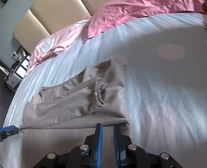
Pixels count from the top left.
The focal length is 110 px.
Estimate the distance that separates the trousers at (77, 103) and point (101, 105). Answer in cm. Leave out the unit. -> 6.7
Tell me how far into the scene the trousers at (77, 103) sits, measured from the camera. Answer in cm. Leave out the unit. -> 23.1
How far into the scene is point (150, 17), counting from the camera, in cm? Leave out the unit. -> 39.2
